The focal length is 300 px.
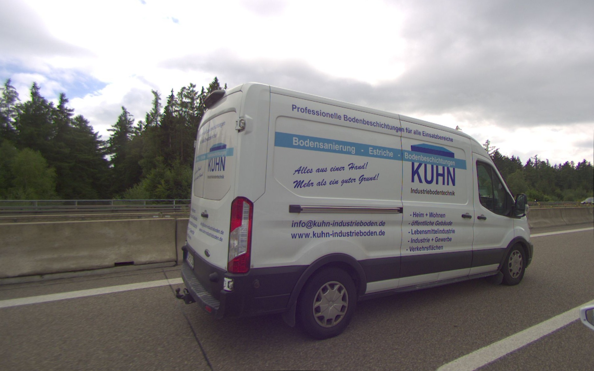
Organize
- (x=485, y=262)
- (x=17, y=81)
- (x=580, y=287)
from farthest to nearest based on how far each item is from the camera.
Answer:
(x=485, y=262), (x=580, y=287), (x=17, y=81)

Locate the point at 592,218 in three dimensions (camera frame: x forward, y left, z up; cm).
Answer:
(1678, -1617, -165)

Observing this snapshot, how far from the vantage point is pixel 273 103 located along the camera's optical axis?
2.81m

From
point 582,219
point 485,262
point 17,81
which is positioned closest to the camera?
point 17,81

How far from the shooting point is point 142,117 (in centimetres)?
221

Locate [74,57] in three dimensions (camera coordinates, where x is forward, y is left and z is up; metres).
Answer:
(2.04, 1.50, 0.83)

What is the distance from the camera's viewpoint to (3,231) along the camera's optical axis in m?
1.81

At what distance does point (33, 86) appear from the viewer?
1.91 metres

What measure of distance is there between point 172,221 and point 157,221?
11 centimetres

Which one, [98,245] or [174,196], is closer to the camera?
[98,245]

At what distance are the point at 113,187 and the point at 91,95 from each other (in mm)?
611

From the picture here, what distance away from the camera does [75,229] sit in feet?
6.54

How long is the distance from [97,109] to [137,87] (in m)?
0.31

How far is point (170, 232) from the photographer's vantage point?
228 cm

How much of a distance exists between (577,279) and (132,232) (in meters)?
6.81

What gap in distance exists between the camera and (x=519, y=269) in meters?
5.85

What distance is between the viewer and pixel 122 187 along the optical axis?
215 cm

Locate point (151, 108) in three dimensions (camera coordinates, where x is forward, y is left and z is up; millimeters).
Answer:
(2247, 1091, 560)

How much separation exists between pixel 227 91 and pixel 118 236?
53.9 inches

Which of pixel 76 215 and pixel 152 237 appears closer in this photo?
pixel 76 215

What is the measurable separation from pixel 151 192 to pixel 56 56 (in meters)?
1.01

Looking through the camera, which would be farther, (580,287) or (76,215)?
(580,287)

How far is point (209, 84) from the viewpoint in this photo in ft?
8.19
